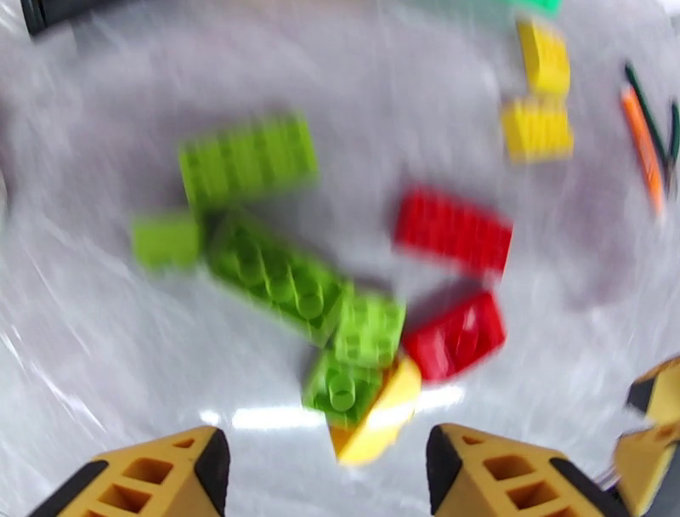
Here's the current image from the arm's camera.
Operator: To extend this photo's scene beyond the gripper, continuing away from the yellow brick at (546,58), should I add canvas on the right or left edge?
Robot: left
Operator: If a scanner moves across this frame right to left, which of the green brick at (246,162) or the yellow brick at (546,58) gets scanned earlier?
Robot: the yellow brick
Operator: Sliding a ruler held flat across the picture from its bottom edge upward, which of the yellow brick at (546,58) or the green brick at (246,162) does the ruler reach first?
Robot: the green brick
